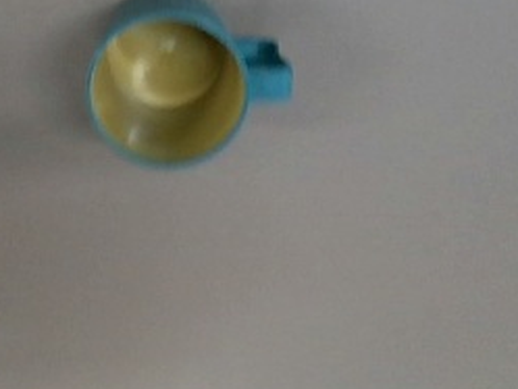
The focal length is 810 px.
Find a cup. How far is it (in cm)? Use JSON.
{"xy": [173, 82], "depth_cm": 49.7}
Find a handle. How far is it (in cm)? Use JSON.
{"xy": [267, 67], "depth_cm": 44.8}
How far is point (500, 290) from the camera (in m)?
0.55
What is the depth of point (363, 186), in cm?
52.7
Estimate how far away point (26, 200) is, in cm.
54.0
